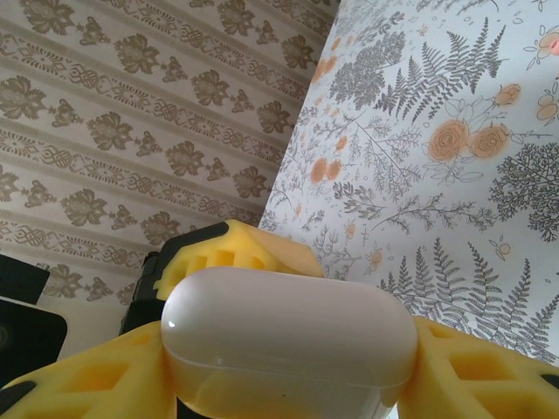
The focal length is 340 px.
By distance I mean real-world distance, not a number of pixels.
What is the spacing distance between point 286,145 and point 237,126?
0.366 ft

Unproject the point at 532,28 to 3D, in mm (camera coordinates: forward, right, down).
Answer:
(269, 200, -144)

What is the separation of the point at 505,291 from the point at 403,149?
17.7cm

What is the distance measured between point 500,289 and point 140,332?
9.39 inches

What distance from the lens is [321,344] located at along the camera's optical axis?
0.224 ft

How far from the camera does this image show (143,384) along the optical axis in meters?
0.062

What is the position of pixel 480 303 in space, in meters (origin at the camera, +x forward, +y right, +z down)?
(0.241, 0.142, 0.067)

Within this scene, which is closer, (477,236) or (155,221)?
(477,236)

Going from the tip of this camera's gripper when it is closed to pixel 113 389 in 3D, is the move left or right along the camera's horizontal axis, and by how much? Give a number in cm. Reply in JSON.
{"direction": "left", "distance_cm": 3.1}

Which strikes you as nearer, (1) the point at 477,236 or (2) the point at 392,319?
(2) the point at 392,319

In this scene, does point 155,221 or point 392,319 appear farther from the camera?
point 155,221

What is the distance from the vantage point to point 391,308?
0.244 ft

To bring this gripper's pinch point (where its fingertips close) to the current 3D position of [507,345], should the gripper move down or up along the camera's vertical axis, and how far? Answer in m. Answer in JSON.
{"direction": "down", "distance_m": 0.052}

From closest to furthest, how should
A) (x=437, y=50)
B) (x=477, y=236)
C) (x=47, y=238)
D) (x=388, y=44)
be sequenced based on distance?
(x=477, y=236)
(x=437, y=50)
(x=388, y=44)
(x=47, y=238)

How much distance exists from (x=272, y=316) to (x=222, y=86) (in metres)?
0.645

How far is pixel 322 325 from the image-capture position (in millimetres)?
70

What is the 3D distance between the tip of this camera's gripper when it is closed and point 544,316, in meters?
0.197

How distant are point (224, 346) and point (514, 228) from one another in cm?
24.2

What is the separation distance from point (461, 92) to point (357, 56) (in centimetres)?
23.1

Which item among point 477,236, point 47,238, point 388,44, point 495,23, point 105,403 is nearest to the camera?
point 105,403

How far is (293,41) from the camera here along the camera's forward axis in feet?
2.261

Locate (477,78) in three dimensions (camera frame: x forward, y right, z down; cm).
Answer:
(30.2, 17.5, -11.7)

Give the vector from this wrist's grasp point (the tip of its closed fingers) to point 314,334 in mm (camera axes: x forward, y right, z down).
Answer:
(-24, 5, -10)

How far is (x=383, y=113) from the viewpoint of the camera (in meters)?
0.406

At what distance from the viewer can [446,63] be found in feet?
1.114

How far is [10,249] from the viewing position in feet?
1.829

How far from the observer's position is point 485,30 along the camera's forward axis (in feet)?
1.018
